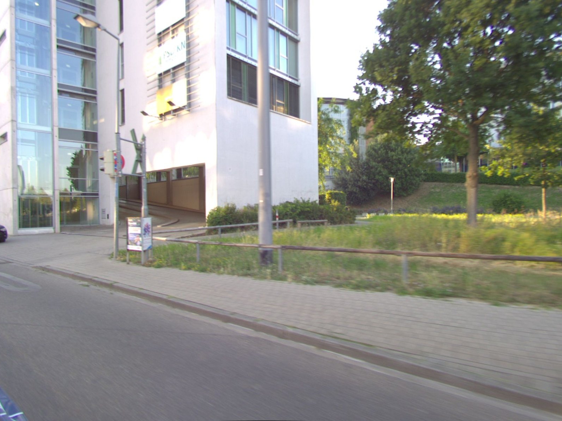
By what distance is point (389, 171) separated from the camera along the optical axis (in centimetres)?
5002

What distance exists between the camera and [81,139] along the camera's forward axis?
84.6 feet

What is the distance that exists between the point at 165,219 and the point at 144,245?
1961 centimetres

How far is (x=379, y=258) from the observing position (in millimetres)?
8536

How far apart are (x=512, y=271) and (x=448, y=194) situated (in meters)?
44.1

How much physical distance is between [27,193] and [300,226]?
60.4 feet

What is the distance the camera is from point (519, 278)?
247 inches

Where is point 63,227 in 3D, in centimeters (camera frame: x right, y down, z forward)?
(-1586, 119, 2484)

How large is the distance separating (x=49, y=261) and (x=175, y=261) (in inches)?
194

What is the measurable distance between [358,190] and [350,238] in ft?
131

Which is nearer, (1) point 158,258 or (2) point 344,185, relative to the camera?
(1) point 158,258

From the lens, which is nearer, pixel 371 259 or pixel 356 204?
pixel 371 259

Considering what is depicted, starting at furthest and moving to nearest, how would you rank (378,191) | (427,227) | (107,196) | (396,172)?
(378,191) → (396,172) → (107,196) → (427,227)

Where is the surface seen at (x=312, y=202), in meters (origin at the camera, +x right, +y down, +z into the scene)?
(1.87, -0.44, 21.29)

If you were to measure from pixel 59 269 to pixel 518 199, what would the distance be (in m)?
43.1

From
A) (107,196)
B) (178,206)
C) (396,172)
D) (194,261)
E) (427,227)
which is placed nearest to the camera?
(194,261)

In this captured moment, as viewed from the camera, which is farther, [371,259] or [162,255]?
[162,255]

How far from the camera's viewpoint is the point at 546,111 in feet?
34.9

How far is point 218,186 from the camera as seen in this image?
1802 cm

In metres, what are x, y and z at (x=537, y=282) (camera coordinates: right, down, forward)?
(4.17, 1.15, 5.90)

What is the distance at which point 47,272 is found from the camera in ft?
30.2

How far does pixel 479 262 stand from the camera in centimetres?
758

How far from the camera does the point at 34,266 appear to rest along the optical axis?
10237 millimetres
